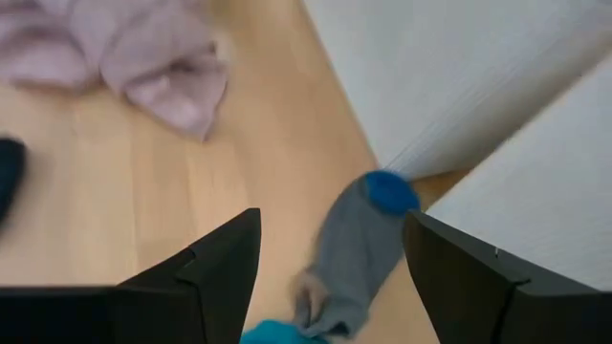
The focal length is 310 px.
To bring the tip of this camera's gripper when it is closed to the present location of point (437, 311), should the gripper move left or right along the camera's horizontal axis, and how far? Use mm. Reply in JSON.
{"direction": "right", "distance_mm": 25}

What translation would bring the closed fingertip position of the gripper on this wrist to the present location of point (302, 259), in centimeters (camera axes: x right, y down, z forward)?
(-1.4, 5.8, 16.4)

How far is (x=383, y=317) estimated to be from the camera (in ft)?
0.88

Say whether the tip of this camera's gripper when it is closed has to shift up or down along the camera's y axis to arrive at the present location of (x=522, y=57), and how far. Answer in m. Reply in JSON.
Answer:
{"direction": "up", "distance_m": 0.089}

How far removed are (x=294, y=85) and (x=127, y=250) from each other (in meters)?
0.24

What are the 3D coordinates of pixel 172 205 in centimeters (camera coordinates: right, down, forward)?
(-11.7, 2.9, 26.9)

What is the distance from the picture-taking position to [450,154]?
0.28m

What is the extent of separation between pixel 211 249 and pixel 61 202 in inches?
9.99

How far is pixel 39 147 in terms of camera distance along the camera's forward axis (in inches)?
10.50

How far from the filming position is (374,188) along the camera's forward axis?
30.7 cm

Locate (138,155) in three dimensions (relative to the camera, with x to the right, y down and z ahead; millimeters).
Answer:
(-155, -16, 283)

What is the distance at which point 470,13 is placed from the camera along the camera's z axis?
8.18 inches

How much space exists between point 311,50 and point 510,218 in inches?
11.73

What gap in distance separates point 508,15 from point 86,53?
346mm

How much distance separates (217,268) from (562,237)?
8.49 inches

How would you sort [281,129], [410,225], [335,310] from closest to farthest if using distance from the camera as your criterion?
[410,225] < [335,310] < [281,129]

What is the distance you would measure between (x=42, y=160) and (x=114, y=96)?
3.40 inches

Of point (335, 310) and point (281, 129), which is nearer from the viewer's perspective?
point (335, 310)

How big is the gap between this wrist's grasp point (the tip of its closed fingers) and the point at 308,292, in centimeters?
16.2

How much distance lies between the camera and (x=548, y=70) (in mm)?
182

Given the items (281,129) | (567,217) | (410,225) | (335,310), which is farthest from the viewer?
(281,129)

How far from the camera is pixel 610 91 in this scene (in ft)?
0.50

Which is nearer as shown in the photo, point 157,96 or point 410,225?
point 410,225

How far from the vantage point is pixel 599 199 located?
6.50 inches

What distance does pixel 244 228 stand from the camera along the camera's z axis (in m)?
0.08

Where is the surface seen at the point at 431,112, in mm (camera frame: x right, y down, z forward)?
(101, -49, 248)

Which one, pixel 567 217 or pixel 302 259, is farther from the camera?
pixel 302 259
